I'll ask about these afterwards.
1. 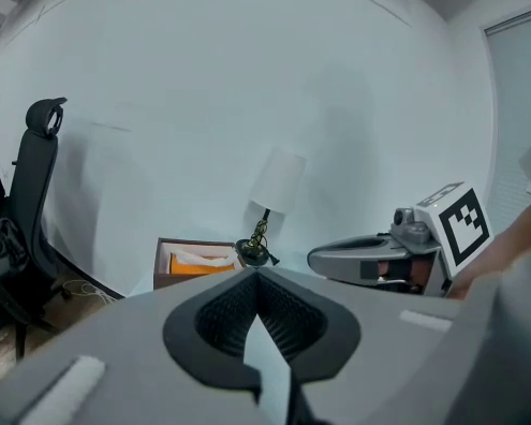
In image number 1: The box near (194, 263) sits 33.0 cm from the camera.
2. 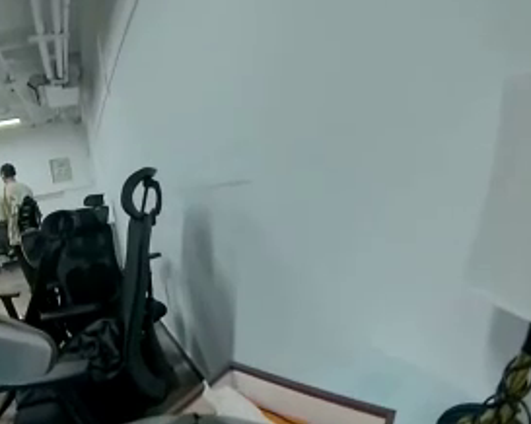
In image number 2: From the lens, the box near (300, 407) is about 28.0 cm away.
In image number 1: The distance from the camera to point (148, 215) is 63.8 cm.
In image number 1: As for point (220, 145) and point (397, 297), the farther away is point (220, 145).
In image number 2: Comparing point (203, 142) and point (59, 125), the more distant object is point (59, 125).
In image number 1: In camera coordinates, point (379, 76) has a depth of 50.3 cm.
